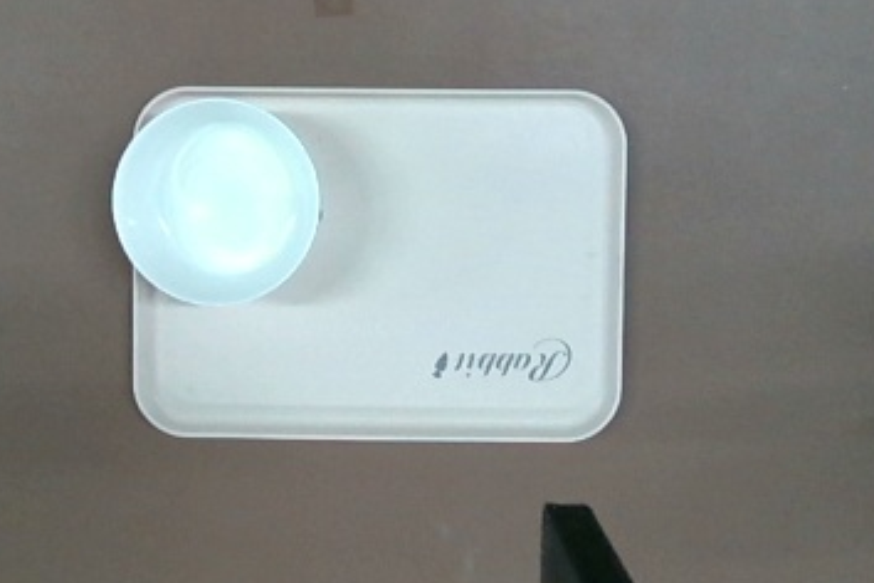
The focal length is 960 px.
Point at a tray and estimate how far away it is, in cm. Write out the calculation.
Pixel: (450, 312)
Endpoints: (377, 437), (381, 91)
Span in pixels = sqrt((381 - 377)^2 + (437 - 91)^2) = 346 px
Physical span: about 21.8 cm
Distance from the camera = focal length * physical span / span in pixels = 960 * 21.8 / 346 = 60.5 cm
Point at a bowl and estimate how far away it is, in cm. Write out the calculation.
Pixel: (213, 184)
Endpoints: (112, 202), (319, 202)
Span in pixels = 319 - 112 = 207 px
Physical span: about 12.0 cm
Distance from the camera = focal length * physical span / span in pixels = 960 * 12.0 / 207 = 55.7 cm
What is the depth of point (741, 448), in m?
0.603
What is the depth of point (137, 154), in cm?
55.4
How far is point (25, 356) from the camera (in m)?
0.609
